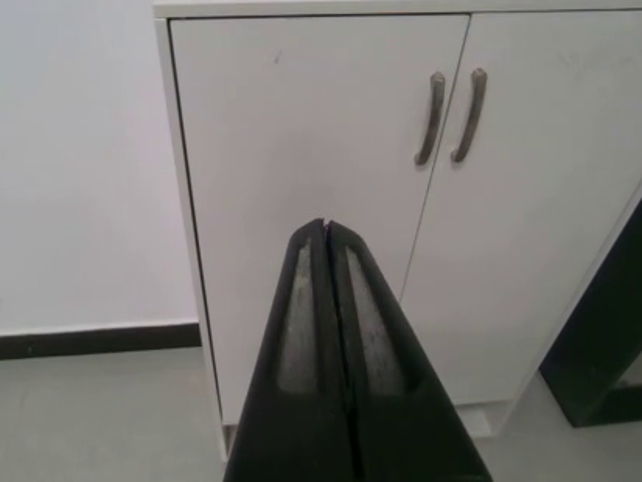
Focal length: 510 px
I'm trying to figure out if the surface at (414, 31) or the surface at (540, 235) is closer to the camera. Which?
the surface at (414, 31)
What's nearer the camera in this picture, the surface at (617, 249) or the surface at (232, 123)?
the surface at (232, 123)
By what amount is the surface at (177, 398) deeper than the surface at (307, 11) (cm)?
63.8 centimeters
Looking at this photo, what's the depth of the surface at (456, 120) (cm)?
55.4 centimeters
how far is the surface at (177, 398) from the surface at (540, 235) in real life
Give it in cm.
80.4 centimeters
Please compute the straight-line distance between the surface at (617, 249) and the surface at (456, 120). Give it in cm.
56.6 centimeters
